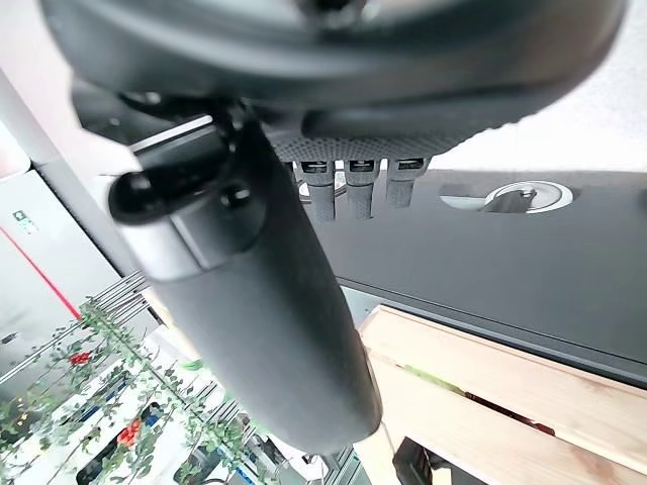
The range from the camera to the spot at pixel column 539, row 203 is 49.9 centimeters.
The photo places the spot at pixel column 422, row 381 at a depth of 34.9 centimeters.
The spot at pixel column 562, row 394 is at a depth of 29.0 centimeters.
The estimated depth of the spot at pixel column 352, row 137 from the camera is 7.3 centimeters.
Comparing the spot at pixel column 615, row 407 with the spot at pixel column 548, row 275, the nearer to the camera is the spot at pixel column 615, row 407.
